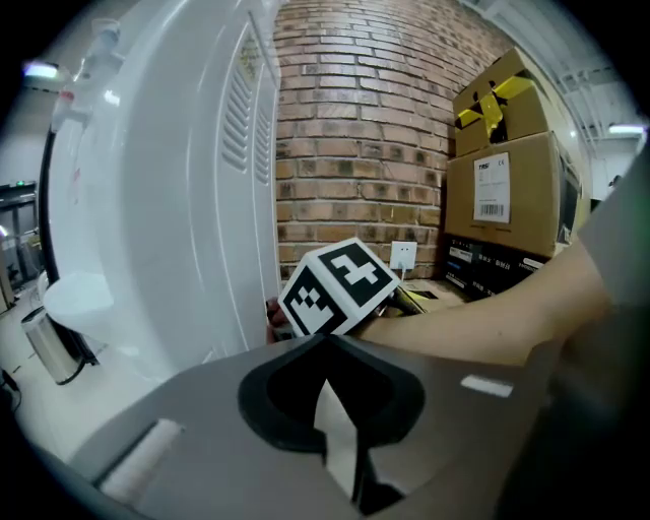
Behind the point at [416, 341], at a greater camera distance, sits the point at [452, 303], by 0.220 metres.
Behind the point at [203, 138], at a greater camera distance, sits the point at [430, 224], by 0.352 metres.
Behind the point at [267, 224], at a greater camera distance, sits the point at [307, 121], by 0.108 metres.
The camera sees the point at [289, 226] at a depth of 0.436 metres.
